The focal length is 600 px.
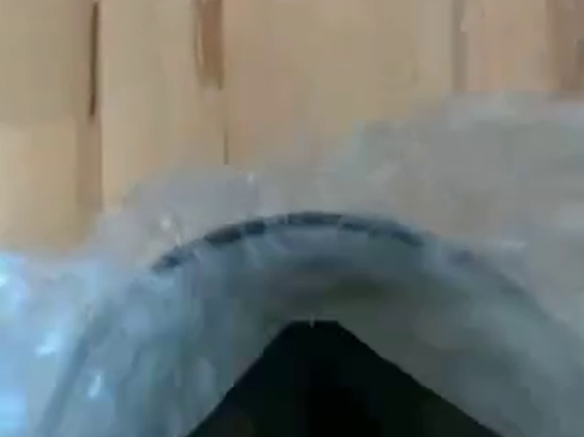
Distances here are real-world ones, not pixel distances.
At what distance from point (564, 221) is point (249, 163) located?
9.8cm

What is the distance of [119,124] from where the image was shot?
0.21m

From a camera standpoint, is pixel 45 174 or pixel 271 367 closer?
pixel 271 367

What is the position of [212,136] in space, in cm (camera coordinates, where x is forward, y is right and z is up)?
(20.2, -2.7, 2.7)

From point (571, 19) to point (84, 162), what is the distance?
6.44 inches

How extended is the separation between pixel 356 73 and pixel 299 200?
45 millimetres

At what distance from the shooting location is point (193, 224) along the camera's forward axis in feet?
0.66

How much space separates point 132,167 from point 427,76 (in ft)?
0.33

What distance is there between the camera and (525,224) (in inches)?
7.16

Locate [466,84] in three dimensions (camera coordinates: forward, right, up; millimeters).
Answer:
(194, 54, 42)

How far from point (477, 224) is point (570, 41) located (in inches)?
2.50

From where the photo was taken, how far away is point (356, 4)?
200 millimetres

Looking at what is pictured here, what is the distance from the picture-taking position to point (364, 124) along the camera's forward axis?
196 mm

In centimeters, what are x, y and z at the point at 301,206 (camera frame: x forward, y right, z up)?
(19.7, 0.3, 0.4)

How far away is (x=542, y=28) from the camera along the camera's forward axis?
0.19 metres

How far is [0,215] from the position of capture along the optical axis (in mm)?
209

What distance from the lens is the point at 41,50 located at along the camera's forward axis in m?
0.21

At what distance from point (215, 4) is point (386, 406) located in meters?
0.17

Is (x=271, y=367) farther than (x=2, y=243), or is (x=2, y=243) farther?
(x=2, y=243)

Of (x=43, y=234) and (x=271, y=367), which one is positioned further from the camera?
(x=43, y=234)

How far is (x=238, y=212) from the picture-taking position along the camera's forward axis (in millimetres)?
199
